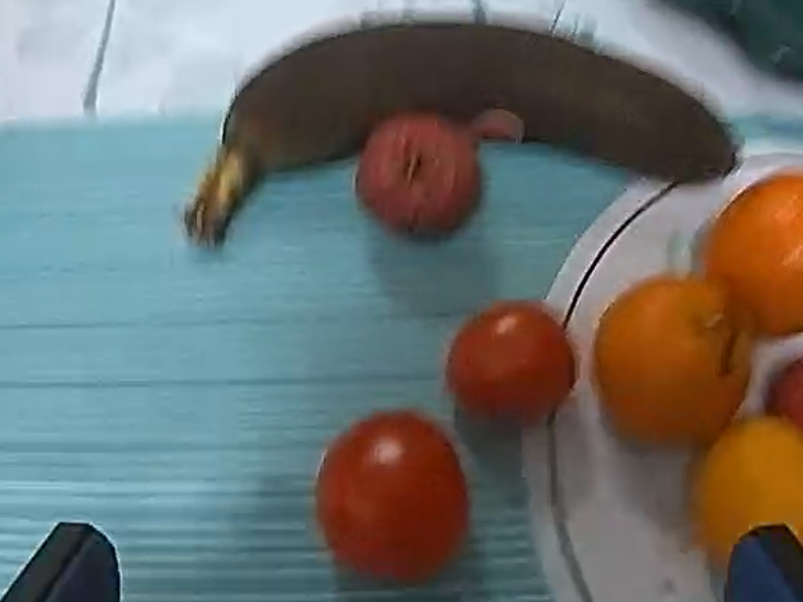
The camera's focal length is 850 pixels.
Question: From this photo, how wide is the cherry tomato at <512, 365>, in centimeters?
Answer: 2.9 cm

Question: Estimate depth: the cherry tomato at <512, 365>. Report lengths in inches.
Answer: 7.4 in

